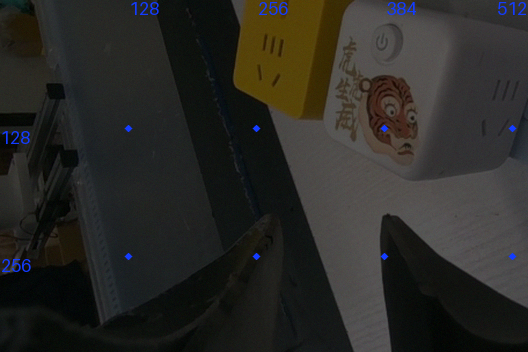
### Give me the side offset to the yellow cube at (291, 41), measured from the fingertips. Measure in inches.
0.7 inches left

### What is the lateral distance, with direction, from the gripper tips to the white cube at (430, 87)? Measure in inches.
1.2 inches right

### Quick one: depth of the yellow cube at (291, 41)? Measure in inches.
8.3 inches

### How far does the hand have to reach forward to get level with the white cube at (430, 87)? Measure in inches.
1.5 inches

